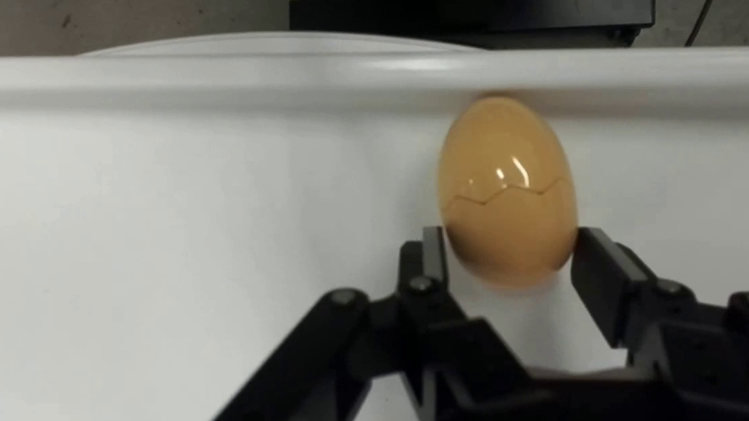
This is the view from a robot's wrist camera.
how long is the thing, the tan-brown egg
6.7 cm.
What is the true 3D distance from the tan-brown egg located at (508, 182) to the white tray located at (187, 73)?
13.1 cm.
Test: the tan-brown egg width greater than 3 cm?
Yes.
